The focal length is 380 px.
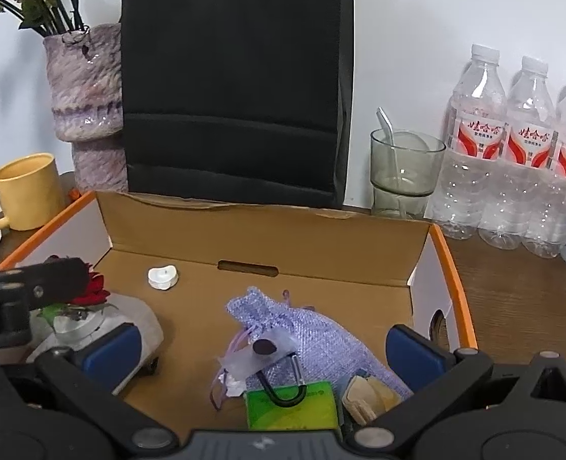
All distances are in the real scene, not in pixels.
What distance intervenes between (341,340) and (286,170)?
194 millimetres

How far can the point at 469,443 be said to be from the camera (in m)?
0.050

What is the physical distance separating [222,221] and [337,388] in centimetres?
18.9

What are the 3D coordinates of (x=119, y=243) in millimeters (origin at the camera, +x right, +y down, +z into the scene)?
(-173, 14, 374)

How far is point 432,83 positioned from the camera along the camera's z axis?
1.298 ft

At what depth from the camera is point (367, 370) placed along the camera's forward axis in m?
0.223

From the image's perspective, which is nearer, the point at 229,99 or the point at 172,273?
the point at 172,273

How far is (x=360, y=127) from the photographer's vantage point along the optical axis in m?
0.447

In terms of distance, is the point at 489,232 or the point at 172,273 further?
the point at 489,232

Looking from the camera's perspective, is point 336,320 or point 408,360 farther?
point 336,320

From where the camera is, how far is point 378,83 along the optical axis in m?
0.415

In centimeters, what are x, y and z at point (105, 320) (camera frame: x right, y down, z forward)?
(-11.5, 5.9, 22.2)

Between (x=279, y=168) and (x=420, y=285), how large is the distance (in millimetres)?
178

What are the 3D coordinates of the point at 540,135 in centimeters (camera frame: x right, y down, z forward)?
(28.0, -10.3, 33.0)

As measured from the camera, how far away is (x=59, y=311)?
210 mm

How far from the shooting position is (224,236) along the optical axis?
1.133 ft

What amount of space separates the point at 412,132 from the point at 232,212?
249 millimetres

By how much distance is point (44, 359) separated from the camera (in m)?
0.075

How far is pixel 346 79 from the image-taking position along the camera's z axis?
359 mm

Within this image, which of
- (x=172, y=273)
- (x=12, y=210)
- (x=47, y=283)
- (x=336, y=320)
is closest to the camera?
(x=47, y=283)

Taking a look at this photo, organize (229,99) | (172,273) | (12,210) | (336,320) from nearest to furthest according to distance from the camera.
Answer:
(336,320) < (172,273) < (229,99) < (12,210)

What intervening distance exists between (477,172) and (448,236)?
0.087 meters

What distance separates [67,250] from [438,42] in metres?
0.448
